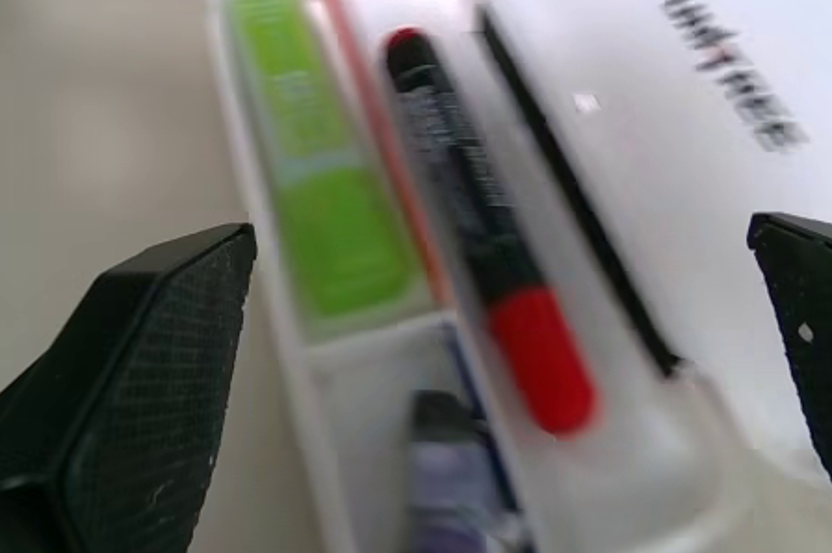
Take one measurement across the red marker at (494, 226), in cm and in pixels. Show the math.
Actual span: about 1.6 cm
Edges: (459, 243), (513, 218)
Span in pixels = sqrt((513 - 459)^2 + (243 - 218)^2) = 60 px
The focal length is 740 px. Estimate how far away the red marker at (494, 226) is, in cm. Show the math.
Distance = focal length * actual span / span in pixels = 740 * 1.6 / 60 = 19.7 cm
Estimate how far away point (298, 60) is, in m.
0.23
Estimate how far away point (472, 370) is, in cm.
18.7
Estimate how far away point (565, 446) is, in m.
0.18
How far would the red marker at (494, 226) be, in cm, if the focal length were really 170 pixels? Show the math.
Distance = focal length * actual span / span in pixels = 170 * 1.6 / 60 = 4.5 cm
